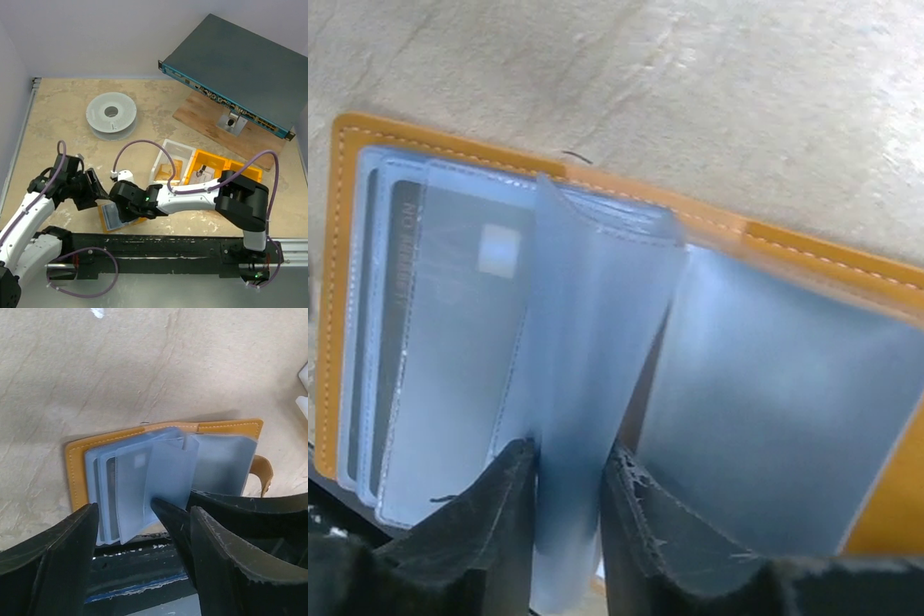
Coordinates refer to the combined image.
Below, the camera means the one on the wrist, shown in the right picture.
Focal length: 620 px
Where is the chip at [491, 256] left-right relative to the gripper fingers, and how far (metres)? 0.017 m left.
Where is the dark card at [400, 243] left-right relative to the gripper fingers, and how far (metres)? 0.039 m left.
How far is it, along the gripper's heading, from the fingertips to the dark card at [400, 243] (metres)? Around 0.035 m.
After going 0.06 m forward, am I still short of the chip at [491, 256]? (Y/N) N.
